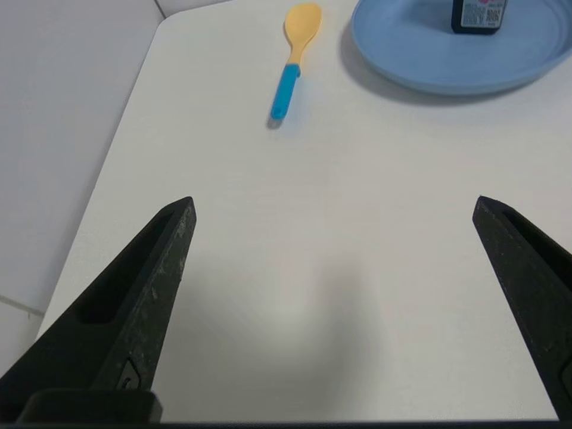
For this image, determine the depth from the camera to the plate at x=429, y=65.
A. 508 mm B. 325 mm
B.
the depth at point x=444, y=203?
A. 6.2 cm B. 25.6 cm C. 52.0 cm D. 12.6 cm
B.
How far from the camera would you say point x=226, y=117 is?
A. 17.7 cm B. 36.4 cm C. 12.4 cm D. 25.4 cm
B.
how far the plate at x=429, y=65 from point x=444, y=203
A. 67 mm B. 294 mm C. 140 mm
C.
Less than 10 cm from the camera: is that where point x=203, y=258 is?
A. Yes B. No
B.
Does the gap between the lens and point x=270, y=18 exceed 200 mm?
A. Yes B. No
A.
